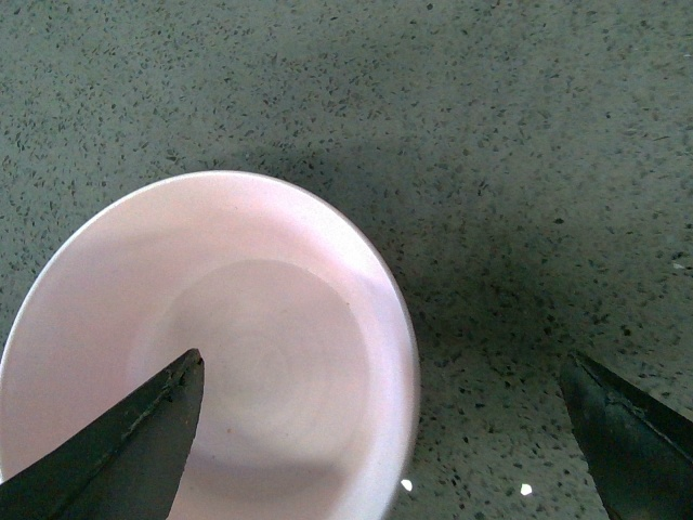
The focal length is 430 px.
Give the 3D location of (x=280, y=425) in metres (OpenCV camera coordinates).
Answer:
(-0.022, 0.052, 0.141)

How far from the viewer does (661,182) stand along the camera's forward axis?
5.47 inches

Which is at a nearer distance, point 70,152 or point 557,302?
point 557,302

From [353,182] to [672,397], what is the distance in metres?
0.119

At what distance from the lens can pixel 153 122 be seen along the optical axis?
178 millimetres

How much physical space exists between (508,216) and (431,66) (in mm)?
65

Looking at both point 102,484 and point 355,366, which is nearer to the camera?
point 102,484

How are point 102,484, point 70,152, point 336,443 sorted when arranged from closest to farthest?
point 102,484, point 336,443, point 70,152

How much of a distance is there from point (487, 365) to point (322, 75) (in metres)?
0.124

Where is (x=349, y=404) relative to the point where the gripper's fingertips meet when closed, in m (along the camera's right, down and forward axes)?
(-0.007, 0.022, 0.038)

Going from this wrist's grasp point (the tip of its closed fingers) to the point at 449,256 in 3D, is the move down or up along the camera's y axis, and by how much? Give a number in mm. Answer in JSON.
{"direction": "up", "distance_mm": 26}

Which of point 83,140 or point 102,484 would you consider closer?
point 102,484

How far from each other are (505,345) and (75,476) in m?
0.117

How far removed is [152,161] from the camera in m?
0.173

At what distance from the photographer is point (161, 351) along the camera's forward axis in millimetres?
151

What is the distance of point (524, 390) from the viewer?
13.2 cm

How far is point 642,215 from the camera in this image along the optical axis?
13.8cm

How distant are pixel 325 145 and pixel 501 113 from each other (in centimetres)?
6.5

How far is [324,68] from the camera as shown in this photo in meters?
0.170

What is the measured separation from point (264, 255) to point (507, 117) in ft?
0.323

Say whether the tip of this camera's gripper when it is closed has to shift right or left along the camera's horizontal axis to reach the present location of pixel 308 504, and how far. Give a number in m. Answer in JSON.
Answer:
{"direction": "left", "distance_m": 0.020}

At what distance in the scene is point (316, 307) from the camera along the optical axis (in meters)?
0.148

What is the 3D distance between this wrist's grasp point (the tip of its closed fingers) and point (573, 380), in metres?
0.046

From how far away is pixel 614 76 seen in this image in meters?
0.150

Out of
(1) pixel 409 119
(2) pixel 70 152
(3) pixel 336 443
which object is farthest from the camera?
(2) pixel 70 152

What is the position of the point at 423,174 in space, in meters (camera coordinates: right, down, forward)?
(0.027, -0.032, 0.153)

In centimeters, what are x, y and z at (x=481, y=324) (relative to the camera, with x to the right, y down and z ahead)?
(4.3, 1.9, 13.9)
